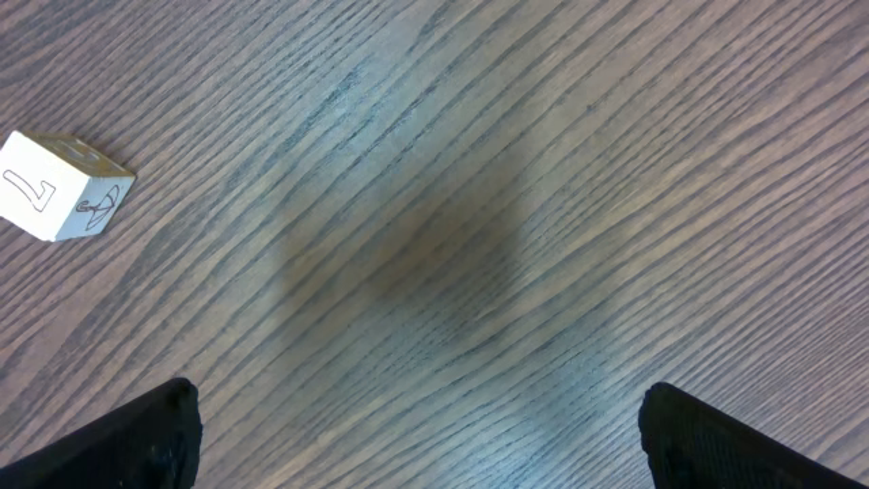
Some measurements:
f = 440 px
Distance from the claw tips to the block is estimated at 6 in.
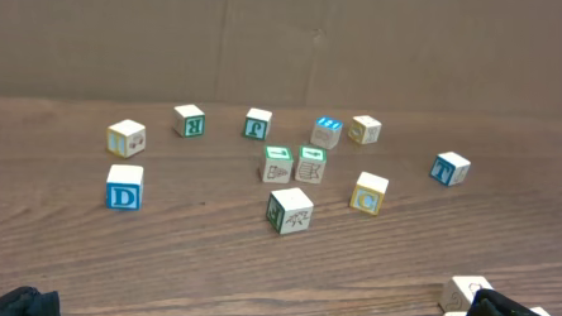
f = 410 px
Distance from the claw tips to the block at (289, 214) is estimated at 11 in.
